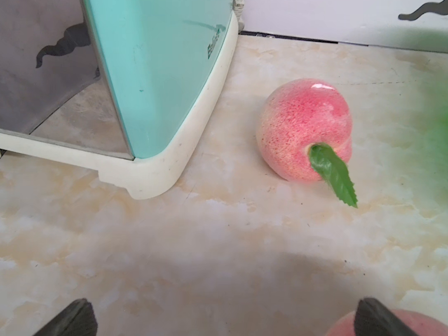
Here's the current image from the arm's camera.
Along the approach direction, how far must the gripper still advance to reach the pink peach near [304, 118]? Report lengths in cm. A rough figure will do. 11 centimeters from the fingertips.
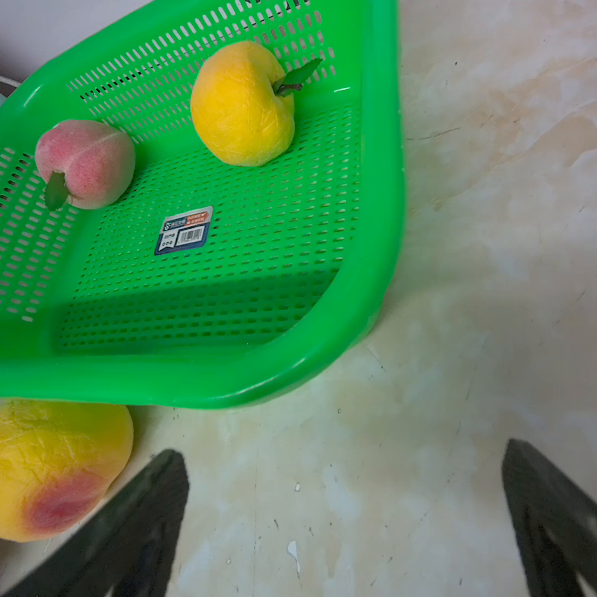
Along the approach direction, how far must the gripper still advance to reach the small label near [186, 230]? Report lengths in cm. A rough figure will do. 22 centimeters from the fingertips.
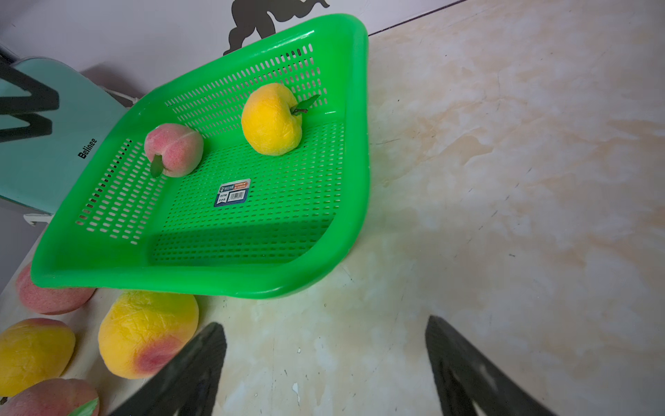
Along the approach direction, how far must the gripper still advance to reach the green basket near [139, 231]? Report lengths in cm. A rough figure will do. 21 centimeters from the fingertips.
